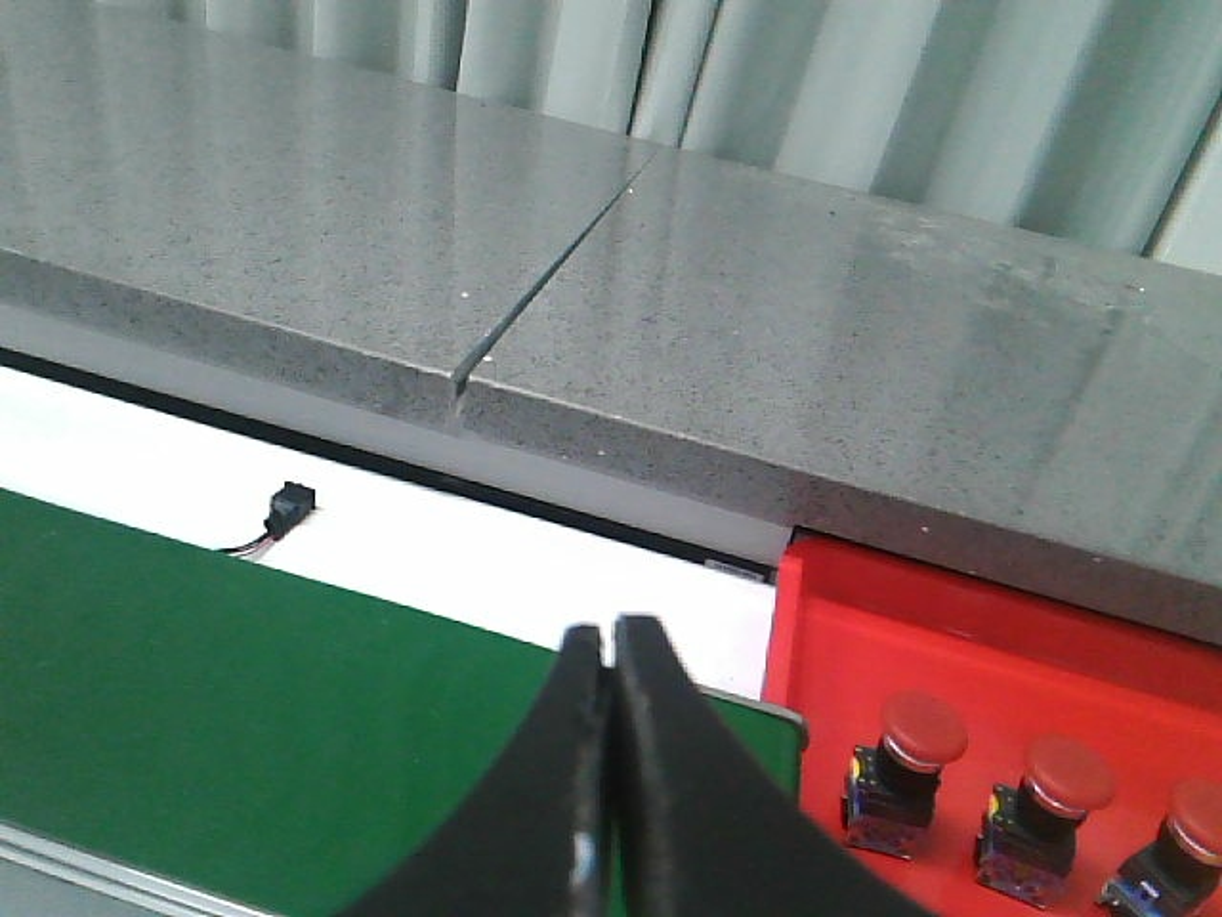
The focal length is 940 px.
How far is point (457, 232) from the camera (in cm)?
76.3
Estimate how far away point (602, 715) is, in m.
0.090
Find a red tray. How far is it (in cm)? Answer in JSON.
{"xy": [871, 625], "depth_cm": 58.2}
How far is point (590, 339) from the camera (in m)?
0.643
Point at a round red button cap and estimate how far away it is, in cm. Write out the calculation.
Pixel: (1066, 772)
Edge pixels: (1026, 773), (1112, 773)
Apparent span = 1112 - 1026 = 86 px
Actual span ≈ 3.7 cm
Depth = focal length × actual span / apparent span = 940 × 3.7 / 86 = 40.4 cm
